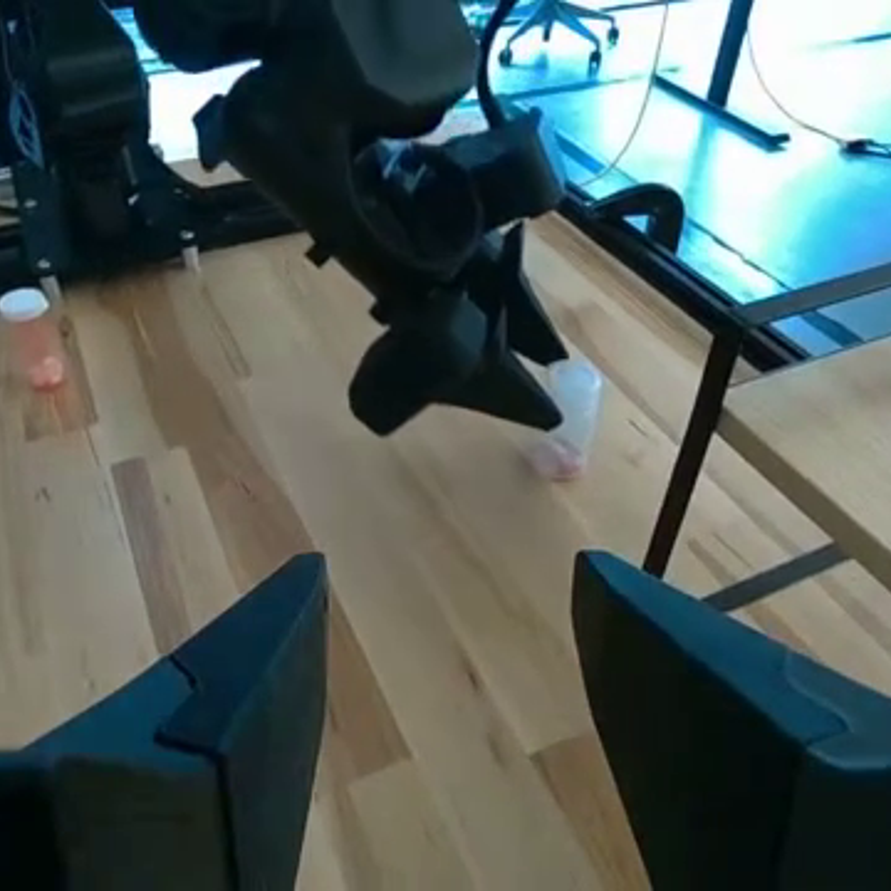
Question: Compute the lateral displacement of the white cap at 21,305 from the center of the fingertips.
Answer: About 231 millimetres left.

Question: how far forward must the claw go to be level with the white cap at 21,305
Answer: It's 381 millimetres.

